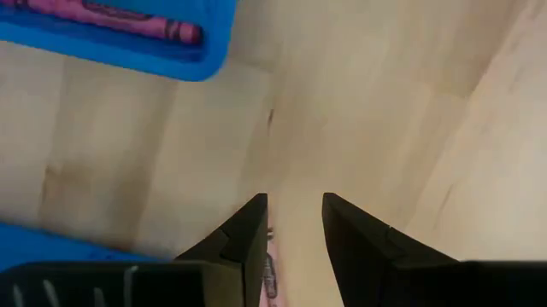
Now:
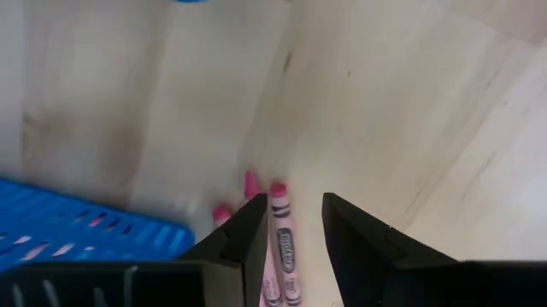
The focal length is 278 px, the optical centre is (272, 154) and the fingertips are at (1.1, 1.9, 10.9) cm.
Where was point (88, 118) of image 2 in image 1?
[103, 169]
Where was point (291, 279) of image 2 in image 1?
[273, 304]
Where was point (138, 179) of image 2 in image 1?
[141, 224]
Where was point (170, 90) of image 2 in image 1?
[174, 146]
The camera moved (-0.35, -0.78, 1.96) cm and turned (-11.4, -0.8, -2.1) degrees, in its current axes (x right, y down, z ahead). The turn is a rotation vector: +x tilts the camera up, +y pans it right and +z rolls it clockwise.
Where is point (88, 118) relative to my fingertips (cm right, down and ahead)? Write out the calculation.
Match in image 1: (103, 169)
Lens distortion: small
With the camera's turn undone = (103, 169) rotated by (11.4, 0.8, 2.1) degrees = (107, 107)
Disparity in x = 107 − 88 = 19 px
Pixels from centre = 107 − 272 = -165 px
Depth = (focal length × move right − pixels from centre × move ahead) / disparity = (278 × (-0.35) − (-165) × 1.96) / 19 = (-97.3 − (-323.4)) / 19 = 226.1 / 19 = 11.9 cm
Right of the camera = (x − centre x) × depth / focal length = (88 − 272) × 11.9 / 278 = -7.9 cm
Down from the camera = (y − centre y) × depth / focal length = (118 − 154) × 11.9 / 278 = -1.5 cm
From the fingertips = (right, down, depth) − fingertips = (-7.9, -1.5, 11.9) − (1.1, 1.9, 10.9) = (-9.0, -3.4, 1.0) cm
If I closed now, would that point be between the fingertips? no
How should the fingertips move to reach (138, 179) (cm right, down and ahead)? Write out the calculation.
Match in image 1: (141, 224)
Lens distortion: small
With the camera's turn undone = (141, 224) rotated by (11.4, 0.8, 2.1) degrees = (148, 162)
Disparity in y = 162 − 179 = -17 px
Pixels from centre = 162 − 154 = 8 px
Depth = (focal length × move down − pixels from centre × move ahead) / disparity = (278 × (-0.78) − 8 × 1.96) / (-17) = (-216.84 − 15.68) / (-17) = -232.52 / (-17) = 13.7 cm
Right of the camera = (x − centre x) × depth / focal length = (138 − 272) × 13.7 / 278 = -6.6 cm
Down from the camera = (y − centre y) × depth / focal length = (179 − 154) × 13.7 / 278 = 1.2 cm
From the fingertips = (right, down, depth) − fingertips = (-6.6, 1.2, 13.7) − (1.1, 1.9, 10.9) = (-7.7, -0.7, 2.8) cm
If I closed now, would that point be between the fingertips? no
